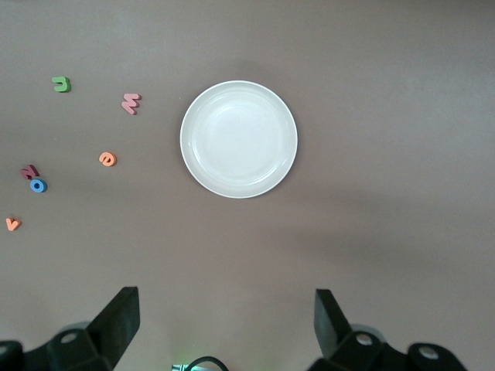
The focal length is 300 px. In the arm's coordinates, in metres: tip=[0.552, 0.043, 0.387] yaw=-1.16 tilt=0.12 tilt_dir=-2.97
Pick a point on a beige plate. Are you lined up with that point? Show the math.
Beige plate: pixel (237, 139)
Going straight down, the gripper lands at: (247, 170)
Error right in the image ~ -0.015 m
Error up in the image ~ 0.055 m
Image right, in the arm's axes = (cos(yaw), sin(yaw)) = (cos(-1.16), sin(-1.16)) = (0.399, -0.917)
Image up, in the arm's axes = (-sin(yaw), cos(yaw)) = (0.917, 0.399)
Move = error right * image right + error up * image up = -0.015 * (0.399, -0.917) + 0.055 * (0.917, 0.399) = (0.044, 0.036) m
Goal = tip + move = (0.552, 0.043) + (0.044, 0.036) = (0.596, 0.079) m
Length of the move = sqrt(0.044**2 + 0.036**2) = 0.057 m
Lined up (within 0.02 m)? 0.057 >= 0.02, so no
